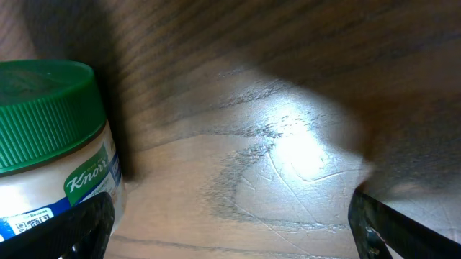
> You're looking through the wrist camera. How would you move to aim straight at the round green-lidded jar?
6.2 cm to the left and 2.2 cm up, then it's aligned.
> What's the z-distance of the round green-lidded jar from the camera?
It's about 8.5 cm away.
